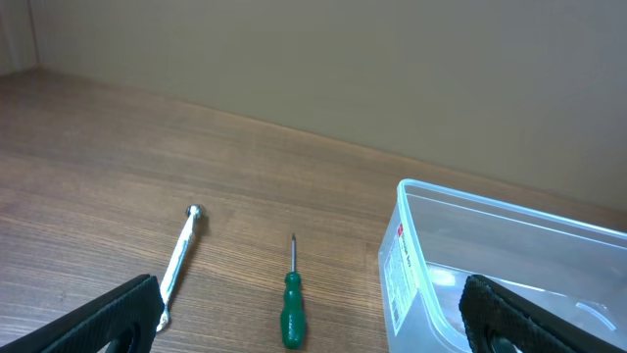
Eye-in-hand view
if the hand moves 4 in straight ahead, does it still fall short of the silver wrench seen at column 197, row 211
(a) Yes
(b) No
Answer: a
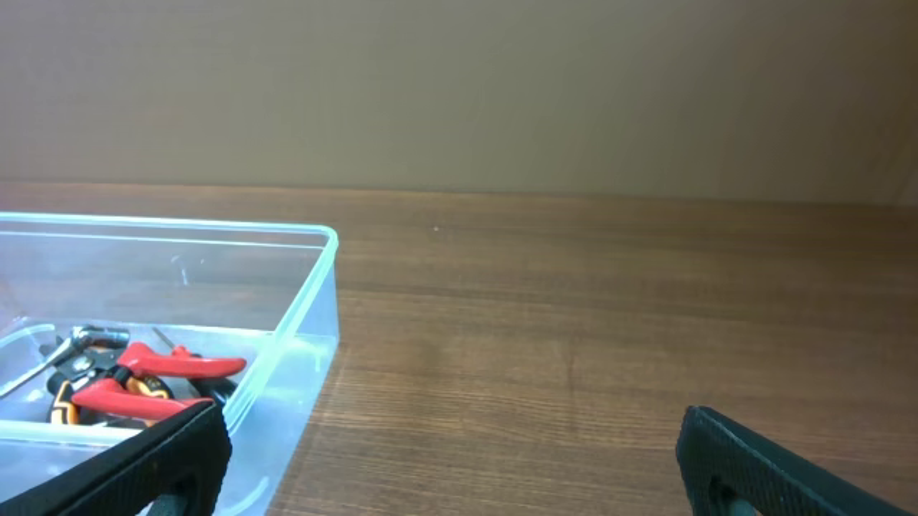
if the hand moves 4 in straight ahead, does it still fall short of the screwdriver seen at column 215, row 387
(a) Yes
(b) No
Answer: a
